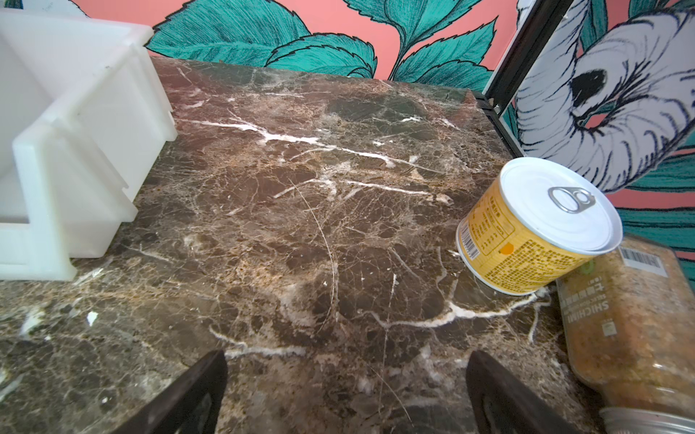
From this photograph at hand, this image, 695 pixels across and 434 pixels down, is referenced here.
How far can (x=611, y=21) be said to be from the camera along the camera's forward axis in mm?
270

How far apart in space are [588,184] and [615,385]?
4.60 inches

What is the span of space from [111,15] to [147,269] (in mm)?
377

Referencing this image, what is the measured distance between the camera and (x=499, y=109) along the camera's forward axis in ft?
1.34

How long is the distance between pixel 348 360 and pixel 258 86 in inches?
12.29

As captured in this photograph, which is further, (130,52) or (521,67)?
(521,67)

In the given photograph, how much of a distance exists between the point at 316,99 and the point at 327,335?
0.867 ft

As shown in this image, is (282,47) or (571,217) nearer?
(571,217)

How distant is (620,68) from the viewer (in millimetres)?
260

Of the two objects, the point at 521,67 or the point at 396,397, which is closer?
the point at 396,397

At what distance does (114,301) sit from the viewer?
153 millimetres

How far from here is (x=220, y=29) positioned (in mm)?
343

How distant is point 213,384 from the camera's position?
0.283ft

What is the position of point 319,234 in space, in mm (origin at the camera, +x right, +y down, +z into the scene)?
(-20, 8, 197)

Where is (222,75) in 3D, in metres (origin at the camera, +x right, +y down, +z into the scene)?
(-0.159, -0.182, 0.315)

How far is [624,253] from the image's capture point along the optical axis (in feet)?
0.50

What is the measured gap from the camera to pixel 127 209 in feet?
0.57
